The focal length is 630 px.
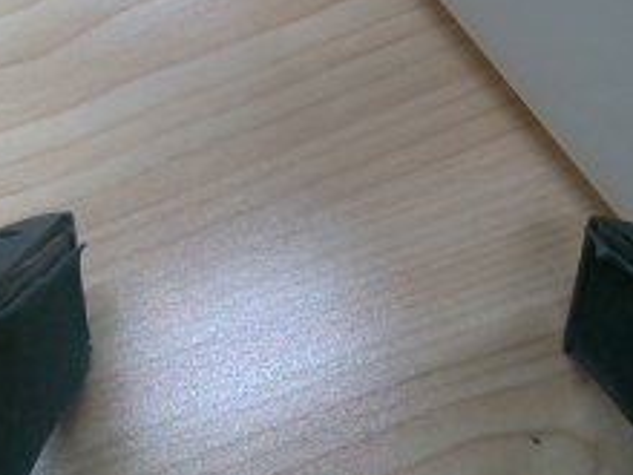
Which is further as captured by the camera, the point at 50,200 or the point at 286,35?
the point at 286,35

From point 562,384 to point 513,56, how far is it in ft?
0.21

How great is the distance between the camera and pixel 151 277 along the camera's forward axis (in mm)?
106

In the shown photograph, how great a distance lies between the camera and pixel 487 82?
0.13 meters

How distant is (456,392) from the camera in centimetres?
10.1

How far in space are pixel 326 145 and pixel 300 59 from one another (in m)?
0.02

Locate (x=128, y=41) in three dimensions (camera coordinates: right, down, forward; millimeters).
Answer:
(-40, -41, 130)

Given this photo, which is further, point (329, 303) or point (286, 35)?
point (286, 35)

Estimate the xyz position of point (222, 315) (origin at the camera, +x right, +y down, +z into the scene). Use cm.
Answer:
(-1.6, 1.3, 10.4)

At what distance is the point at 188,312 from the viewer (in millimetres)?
104

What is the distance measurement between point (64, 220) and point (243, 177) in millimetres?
38

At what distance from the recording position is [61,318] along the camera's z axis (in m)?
0.08

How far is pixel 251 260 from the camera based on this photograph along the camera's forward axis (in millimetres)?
109

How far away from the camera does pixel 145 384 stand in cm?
9.7

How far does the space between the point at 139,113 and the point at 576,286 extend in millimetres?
85

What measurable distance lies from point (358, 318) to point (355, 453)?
2.2 cm

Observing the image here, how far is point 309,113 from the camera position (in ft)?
0.41

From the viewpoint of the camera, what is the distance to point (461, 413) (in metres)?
0.10

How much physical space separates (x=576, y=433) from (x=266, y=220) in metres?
0.06

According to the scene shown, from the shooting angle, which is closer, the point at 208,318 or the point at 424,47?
the point at 208,318

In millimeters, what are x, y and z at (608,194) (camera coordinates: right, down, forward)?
(53, -8, 116)
